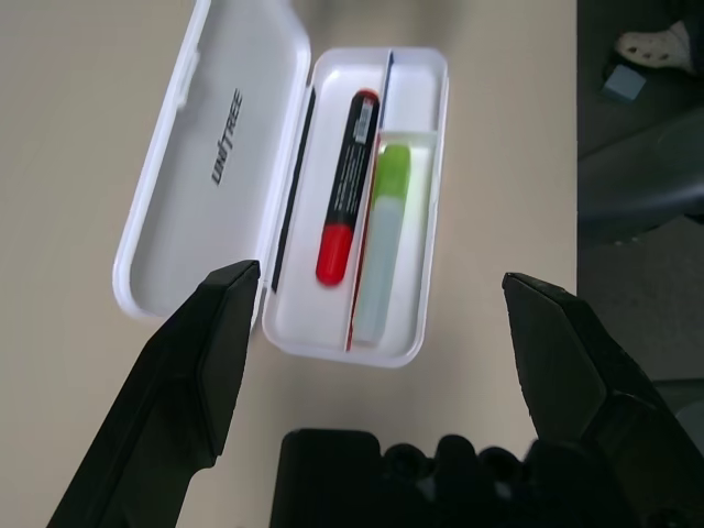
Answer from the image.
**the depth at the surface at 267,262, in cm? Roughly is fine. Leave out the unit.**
25

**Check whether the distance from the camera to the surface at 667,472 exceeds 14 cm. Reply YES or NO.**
NO

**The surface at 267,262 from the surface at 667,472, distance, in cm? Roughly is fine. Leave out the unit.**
21

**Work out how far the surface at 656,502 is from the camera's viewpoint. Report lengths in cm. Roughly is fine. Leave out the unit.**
7

